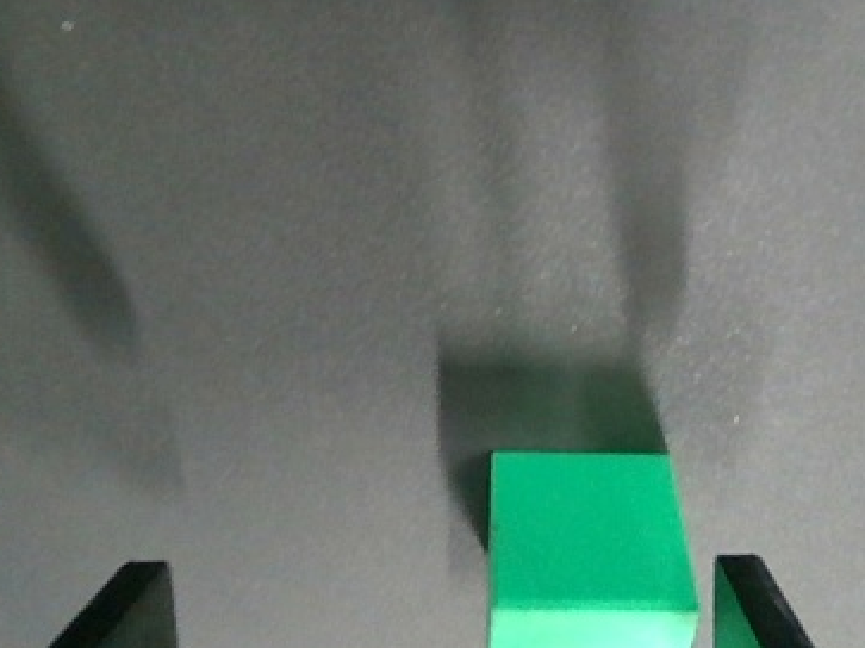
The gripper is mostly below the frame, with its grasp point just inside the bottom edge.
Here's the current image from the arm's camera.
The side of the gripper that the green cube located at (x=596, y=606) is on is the right.
